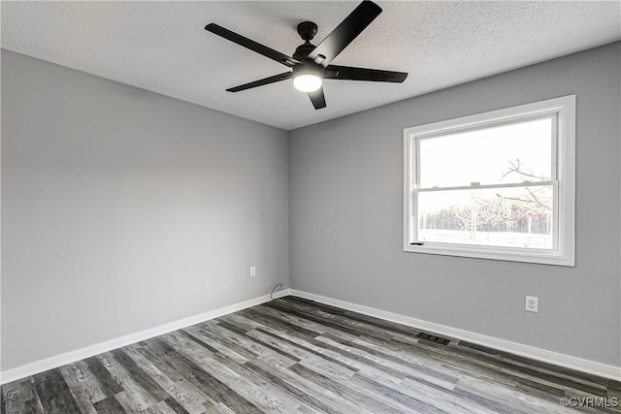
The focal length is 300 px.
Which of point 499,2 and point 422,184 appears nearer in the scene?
point 499,2

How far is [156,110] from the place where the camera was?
3182 millimetres

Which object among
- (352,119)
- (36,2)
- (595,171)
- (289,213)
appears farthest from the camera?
(289,213)

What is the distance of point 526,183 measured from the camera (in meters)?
2.68

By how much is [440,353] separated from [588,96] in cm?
239

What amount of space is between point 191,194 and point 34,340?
5.89 feet

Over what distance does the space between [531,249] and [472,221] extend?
0.55 metres

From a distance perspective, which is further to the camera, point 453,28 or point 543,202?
point 543,202

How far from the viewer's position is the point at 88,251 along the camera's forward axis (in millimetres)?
2705

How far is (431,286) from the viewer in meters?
3.19

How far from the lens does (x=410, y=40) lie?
2225 mm

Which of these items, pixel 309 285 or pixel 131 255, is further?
pixel 309 285

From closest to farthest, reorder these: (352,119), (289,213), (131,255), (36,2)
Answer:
1. (36,2)
2. (131,255)
3. (352,119)
4. (289,213)

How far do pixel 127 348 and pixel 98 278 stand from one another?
71 centimetres

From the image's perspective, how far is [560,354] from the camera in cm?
247

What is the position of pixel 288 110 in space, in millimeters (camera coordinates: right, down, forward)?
(-265, -1179, 3701)

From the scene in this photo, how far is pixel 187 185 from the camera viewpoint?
341 cm

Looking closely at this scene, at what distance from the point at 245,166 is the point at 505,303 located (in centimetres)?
324

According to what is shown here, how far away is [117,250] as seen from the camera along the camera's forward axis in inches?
113

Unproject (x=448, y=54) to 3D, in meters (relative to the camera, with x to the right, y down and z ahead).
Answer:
(1.10, -1.21, 2.42)

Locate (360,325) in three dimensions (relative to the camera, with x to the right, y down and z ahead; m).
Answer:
(0.55, 1.30, 3.35)

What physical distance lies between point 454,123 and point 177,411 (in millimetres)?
3321

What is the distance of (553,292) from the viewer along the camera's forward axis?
98.9 inches
